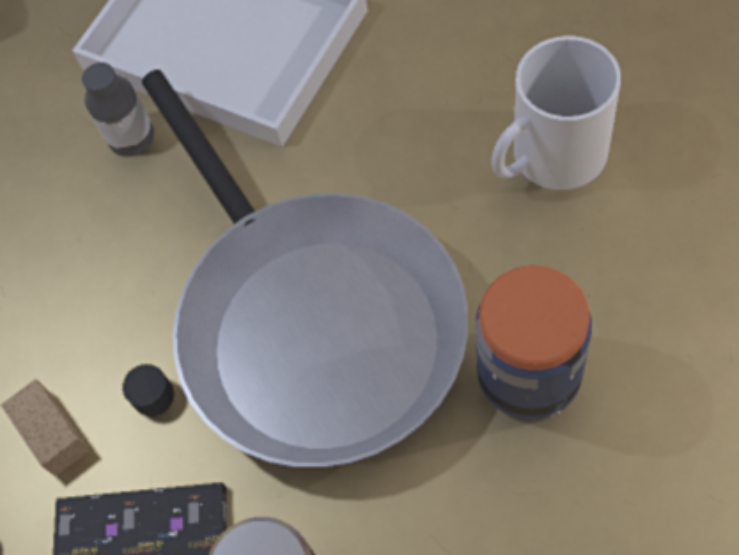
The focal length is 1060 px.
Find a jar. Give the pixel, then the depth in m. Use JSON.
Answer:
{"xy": [532, 341], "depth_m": 0.746}

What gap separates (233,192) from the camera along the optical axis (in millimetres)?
910

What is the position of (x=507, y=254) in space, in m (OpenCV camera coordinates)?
(0.118, -0.020, 0.911)

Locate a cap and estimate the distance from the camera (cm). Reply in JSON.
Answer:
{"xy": [147, 390], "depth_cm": 86.0}

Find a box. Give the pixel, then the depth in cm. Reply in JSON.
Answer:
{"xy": [45, 428], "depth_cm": 85.1}

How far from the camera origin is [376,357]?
87.7 cm

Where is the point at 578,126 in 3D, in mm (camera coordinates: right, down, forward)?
(165, -119, 847)

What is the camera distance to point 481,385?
2.778 ft

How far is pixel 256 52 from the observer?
103.4 cm

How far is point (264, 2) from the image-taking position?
1060mm

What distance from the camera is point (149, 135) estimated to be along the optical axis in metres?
0.99

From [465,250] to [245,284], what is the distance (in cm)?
19.2

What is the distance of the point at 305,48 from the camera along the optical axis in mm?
1029

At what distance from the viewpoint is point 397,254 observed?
2.981 feet
